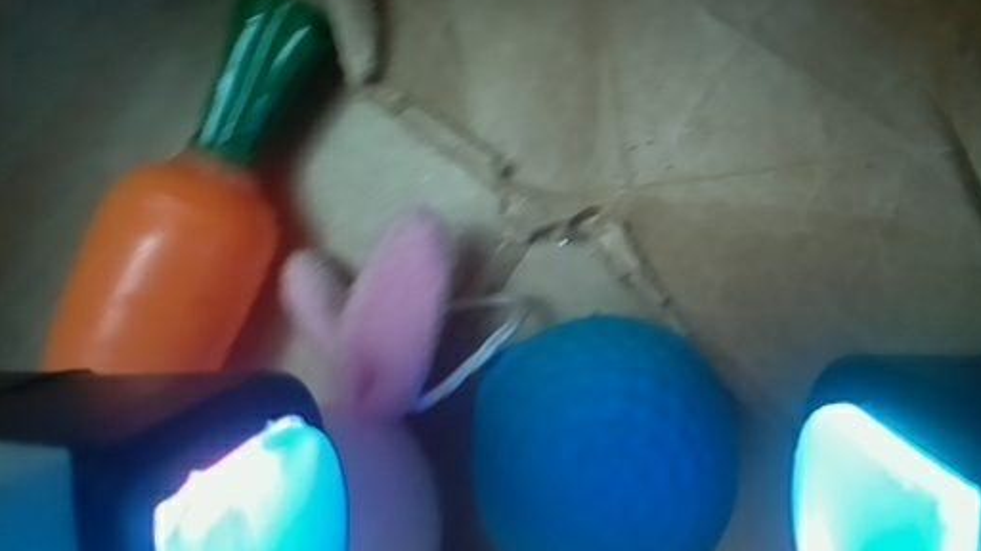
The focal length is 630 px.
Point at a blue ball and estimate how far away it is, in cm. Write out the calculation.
Pixel: (605, 421)
Opposite edges: (475, 462), (737, 462)
Apparent size = 737 - 475 = 262 px
True size: about 3.6 cm
Depth = focal length * true size / apparent size = 630 * 3.6 / 262 = 8.7 cm
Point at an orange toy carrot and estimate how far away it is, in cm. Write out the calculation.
Pixel: (167, 278)
Opposite edges: (138, 168), (276, 234)
Apparent size = sqrt((276 - 138)^2 + (234 - 168)^2) = 153 px
True size: about 2.4 cm
Depth = focal length * true size / apparent size = 630 * 2.4 / 153 = 9.9 cm
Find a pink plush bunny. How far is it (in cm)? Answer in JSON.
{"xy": [379, 326], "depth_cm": 9.5}
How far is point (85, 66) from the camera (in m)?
0.113
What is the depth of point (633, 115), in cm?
11.9
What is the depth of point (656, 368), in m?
0.088
